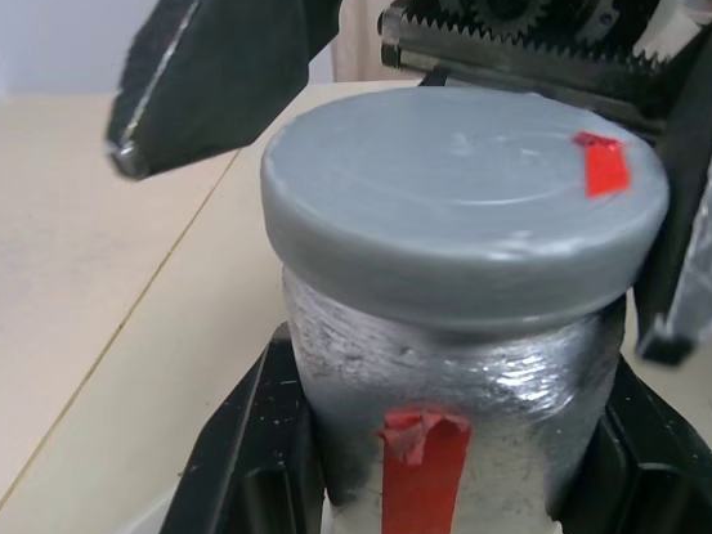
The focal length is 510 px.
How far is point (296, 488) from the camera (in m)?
0.06
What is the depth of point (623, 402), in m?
0.07
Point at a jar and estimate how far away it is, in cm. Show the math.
Location: (449, 466)
Endpoints: (294, 347), (621, 328)
Span in the image = sqrt((621 - 294)**2 + (347 - 328)**2) = 328 px
Actual span ~ 3.9 cm
Depth = focal length * actual span / span in the image = 510 * 3.9 / 328 = 6.1 cm
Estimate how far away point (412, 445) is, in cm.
5.8
